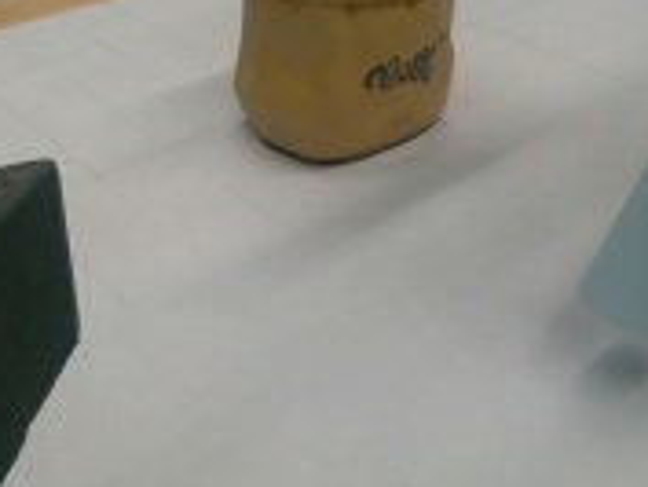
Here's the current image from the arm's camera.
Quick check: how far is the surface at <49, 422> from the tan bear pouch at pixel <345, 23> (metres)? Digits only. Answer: 0.153
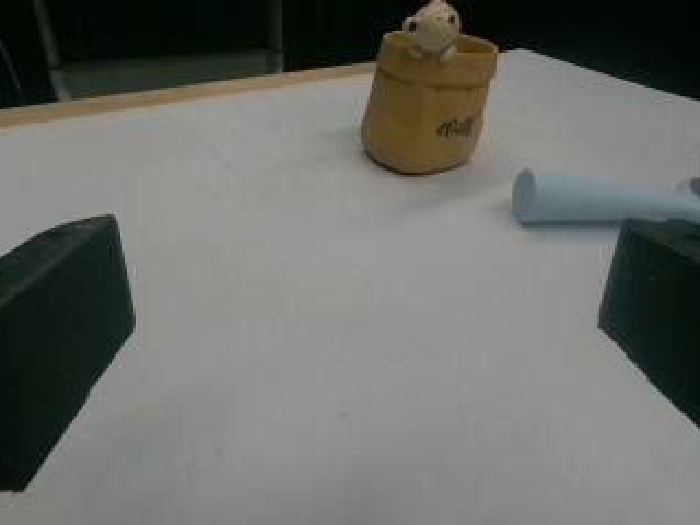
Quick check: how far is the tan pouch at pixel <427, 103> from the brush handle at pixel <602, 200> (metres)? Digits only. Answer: 0.117
